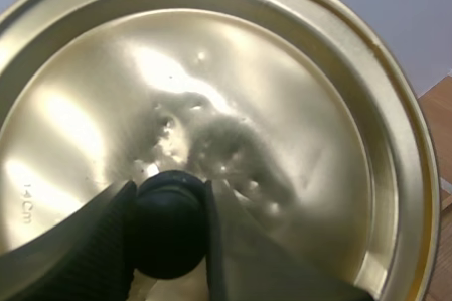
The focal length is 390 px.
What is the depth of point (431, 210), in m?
0.133
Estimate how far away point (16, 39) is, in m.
0.146
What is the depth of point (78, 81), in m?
0.153
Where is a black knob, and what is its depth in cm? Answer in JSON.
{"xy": [170, 224], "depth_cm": 11.4}
